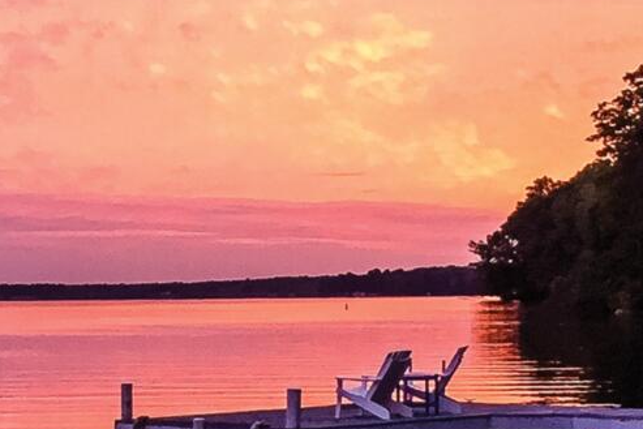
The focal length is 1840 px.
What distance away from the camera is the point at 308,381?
5598 cm

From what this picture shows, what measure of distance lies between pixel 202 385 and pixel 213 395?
5.54 meters

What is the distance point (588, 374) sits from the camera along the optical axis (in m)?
56.8

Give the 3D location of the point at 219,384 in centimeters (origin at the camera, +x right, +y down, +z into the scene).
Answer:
(-304, 508, 5481)

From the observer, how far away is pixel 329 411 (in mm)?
30043

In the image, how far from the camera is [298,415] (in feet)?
86.0

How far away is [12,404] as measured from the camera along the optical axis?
46364 mm

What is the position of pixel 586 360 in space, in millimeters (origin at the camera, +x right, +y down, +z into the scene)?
(9502, 5258, 66481)

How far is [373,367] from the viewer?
6871cm

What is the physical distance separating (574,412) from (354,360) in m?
46.6

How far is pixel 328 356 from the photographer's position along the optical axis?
7931cm

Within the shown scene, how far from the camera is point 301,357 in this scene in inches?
3029

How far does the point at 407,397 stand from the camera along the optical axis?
29.6 meters

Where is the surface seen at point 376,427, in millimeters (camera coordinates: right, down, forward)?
(808, 3139, 27122)

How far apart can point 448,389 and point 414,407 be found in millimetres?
20944

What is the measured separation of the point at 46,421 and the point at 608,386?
17235 mm
